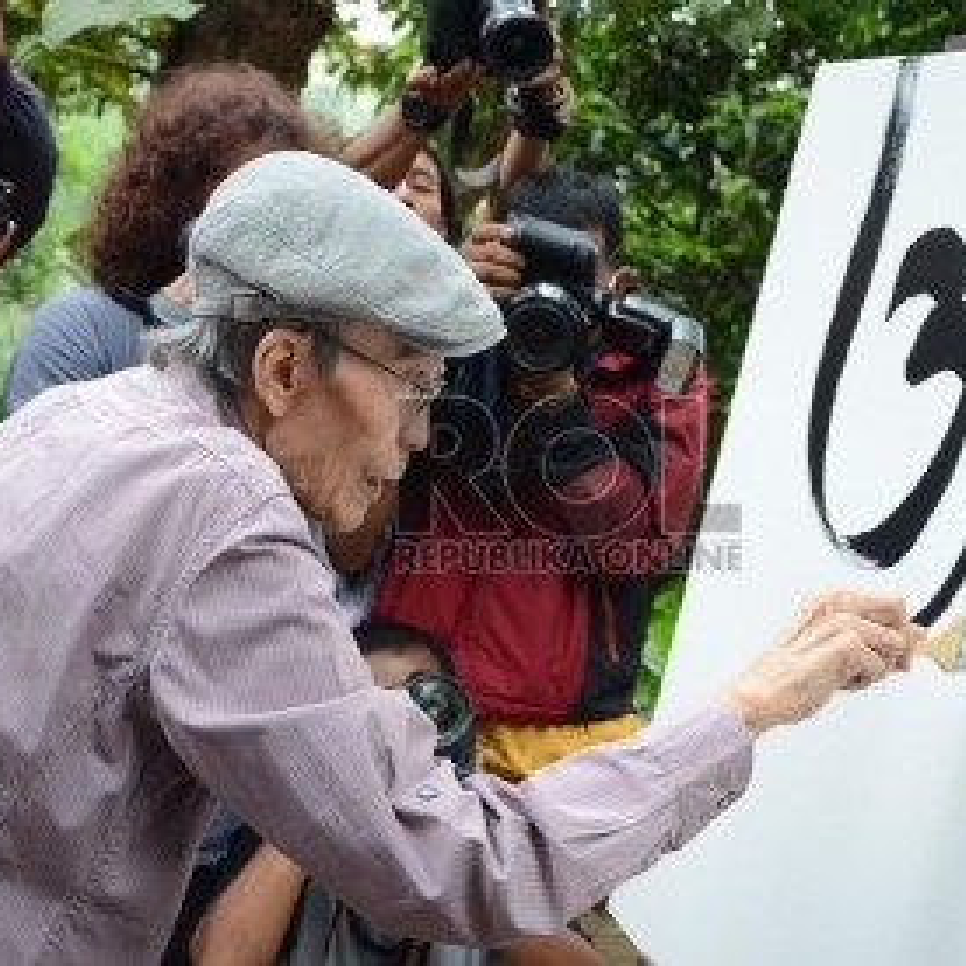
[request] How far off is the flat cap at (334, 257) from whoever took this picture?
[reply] 2.53 m
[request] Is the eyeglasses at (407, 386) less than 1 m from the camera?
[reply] no
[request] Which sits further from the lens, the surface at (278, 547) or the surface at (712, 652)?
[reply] the surface at (712, 652)
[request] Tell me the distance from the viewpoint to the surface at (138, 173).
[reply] 3.67 m
